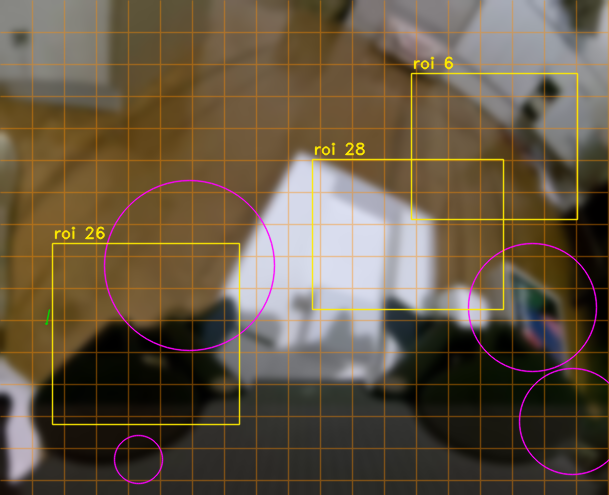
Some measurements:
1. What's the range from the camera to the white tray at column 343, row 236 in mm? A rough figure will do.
285 mm
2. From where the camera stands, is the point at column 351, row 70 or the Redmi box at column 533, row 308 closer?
the Redmi box at column 533, row 308
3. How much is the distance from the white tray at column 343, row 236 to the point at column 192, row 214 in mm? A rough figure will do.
149 mm
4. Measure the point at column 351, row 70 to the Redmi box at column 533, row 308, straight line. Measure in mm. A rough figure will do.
625 mm
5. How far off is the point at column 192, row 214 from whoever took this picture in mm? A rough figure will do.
244 mm
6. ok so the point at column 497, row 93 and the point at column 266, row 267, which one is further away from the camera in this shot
the point at column 497, row 93
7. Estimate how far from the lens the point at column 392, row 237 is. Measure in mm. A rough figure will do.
292 mm
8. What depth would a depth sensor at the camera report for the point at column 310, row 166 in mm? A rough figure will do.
284 mm
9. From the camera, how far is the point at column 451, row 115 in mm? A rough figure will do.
687 mm
